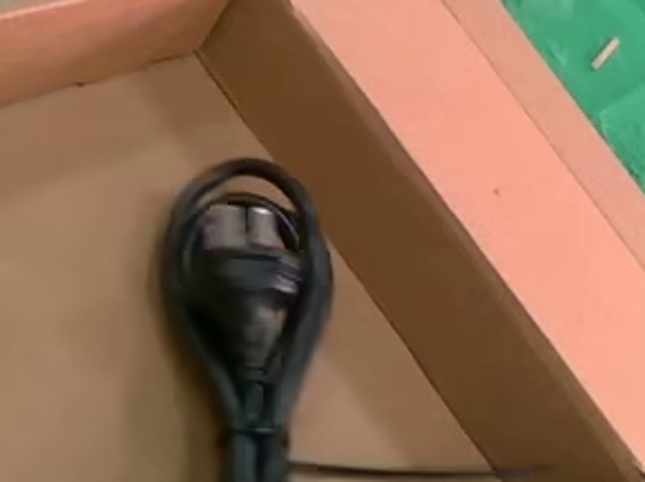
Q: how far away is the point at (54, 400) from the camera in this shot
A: ~10.4 inches
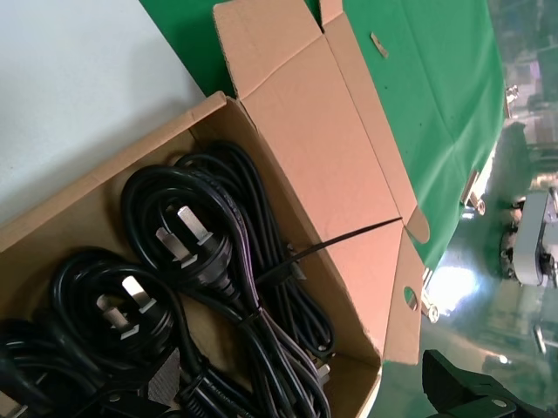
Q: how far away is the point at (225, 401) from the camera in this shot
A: ~8.4 inches
